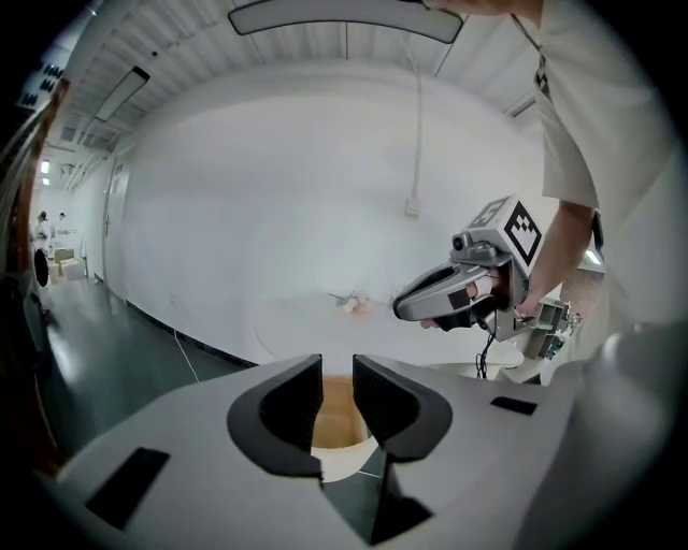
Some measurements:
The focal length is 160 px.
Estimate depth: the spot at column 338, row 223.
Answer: approximately 89.8 cm
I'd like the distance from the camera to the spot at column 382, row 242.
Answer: approximately 90.6 cm
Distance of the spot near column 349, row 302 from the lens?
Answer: approximately 73.5 cm
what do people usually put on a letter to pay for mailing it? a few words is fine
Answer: a postage stamp
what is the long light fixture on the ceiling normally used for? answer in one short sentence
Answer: it's used to light up the room.
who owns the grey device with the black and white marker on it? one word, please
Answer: unknown
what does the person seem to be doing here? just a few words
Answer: using a hand-held gripper
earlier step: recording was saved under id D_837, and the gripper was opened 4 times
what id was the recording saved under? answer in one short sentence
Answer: the recording was saved under id D_837.
